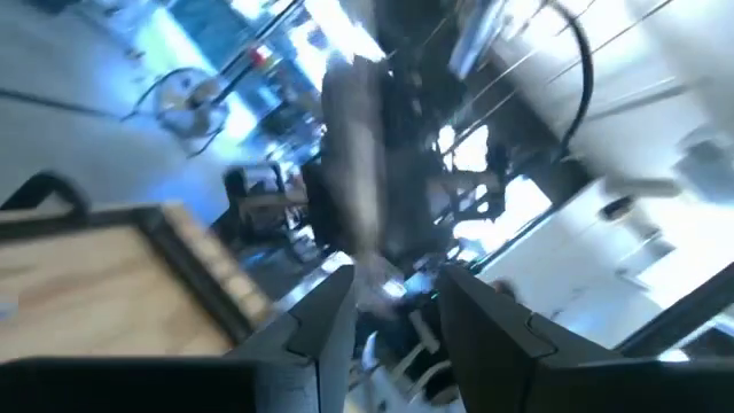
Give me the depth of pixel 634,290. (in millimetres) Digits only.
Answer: 4196
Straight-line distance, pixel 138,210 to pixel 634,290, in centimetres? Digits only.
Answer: 501.3
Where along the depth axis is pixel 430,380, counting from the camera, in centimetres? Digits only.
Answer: 224.0
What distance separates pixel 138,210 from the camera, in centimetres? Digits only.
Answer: 68.6
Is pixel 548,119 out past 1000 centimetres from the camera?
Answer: no
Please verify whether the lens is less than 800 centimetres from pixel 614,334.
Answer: yes
